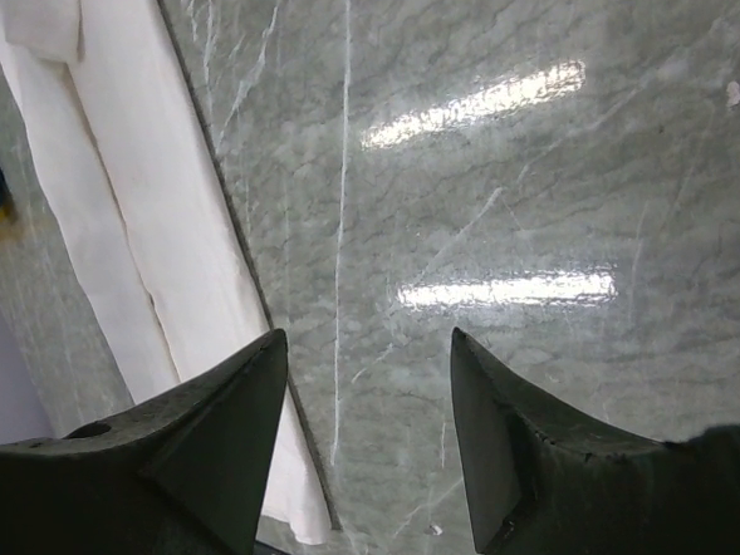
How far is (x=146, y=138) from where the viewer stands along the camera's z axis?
0.348 meters

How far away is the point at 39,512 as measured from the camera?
0.049 meters

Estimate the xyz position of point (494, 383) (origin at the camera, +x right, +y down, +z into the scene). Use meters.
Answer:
(0.025, 0.021, 0.098)

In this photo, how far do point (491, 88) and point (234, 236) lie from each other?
193mm

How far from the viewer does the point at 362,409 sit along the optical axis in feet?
0.983

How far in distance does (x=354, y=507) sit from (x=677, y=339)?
0.792ft

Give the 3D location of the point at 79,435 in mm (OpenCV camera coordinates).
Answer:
(-43, 23, 74)

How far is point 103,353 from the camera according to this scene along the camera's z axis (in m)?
0.523

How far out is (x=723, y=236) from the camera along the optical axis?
0.530 ft

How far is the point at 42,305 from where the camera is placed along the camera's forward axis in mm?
593

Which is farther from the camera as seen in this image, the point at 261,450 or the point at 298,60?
the point at 298,60

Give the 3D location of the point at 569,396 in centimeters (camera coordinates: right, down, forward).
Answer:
(8.8, 5.2, 21.4)

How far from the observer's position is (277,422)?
134mm

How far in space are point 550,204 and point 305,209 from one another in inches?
5.35

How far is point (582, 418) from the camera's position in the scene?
81mm

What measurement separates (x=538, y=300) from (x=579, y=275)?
0.070 feet

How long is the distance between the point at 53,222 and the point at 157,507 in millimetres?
523

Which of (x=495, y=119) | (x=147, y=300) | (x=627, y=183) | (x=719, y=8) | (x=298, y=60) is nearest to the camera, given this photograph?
(x=719, y=8)

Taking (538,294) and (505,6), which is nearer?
(505,6)

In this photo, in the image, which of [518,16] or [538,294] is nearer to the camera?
[518,16]

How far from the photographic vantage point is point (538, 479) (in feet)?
0.198

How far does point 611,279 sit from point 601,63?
3.10 inches

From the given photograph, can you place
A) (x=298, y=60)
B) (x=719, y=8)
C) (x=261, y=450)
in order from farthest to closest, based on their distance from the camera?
(x=298, y=60), (x=719, y=8), (x=261, y=450)
